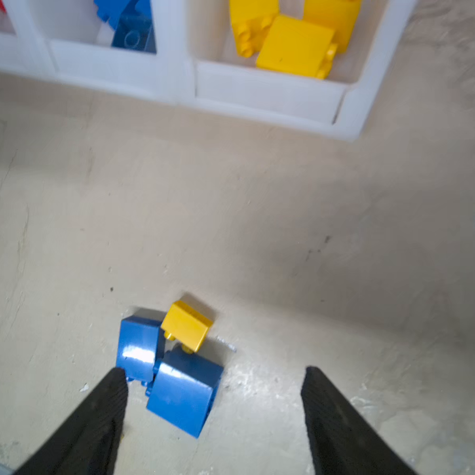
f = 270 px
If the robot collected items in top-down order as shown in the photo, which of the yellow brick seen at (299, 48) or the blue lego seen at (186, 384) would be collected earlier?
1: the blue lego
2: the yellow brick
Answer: 2: the yellow brick
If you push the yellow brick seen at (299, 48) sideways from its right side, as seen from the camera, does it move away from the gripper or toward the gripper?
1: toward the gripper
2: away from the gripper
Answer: 1: toward the gripper
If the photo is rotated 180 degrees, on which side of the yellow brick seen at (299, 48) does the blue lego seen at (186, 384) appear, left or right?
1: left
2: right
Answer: 2: right
